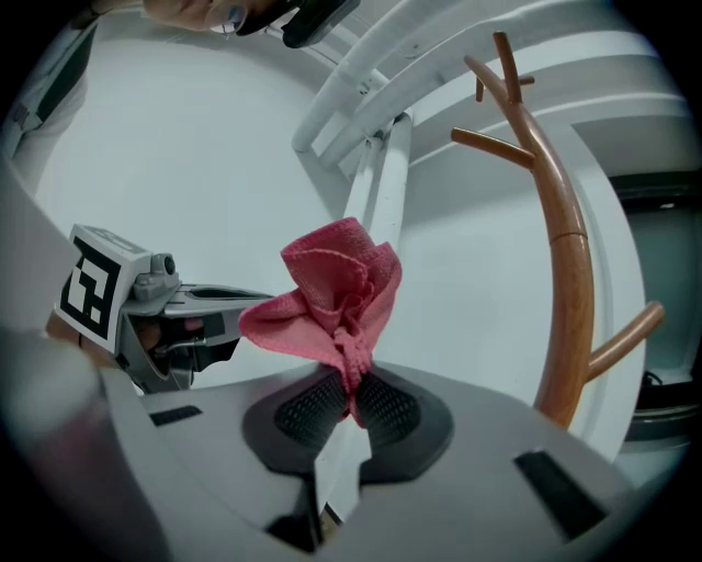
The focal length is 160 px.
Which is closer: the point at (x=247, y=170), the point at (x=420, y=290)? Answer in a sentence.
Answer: Of the two, the point at (x=247, y=170) and the point at (x=420, y=290), the one nearest the camera is the point at (x=420, y=290).
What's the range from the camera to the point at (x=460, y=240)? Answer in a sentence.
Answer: The point at (x=460, y=240) is at a depth of 439 mm.
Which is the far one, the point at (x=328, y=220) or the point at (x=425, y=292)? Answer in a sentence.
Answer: Of the point at (x=328, y=220) and the point at (x=425, y=292), the one farther from the camera is the point at (x=328, y=220).
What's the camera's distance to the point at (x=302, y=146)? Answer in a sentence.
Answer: The camera is separated from the point at (x=302, y=146) by 711 mm.
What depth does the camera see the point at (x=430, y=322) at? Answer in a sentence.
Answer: From where the picture was taken, the point at (x=430, y=322) is about 448 mm away.
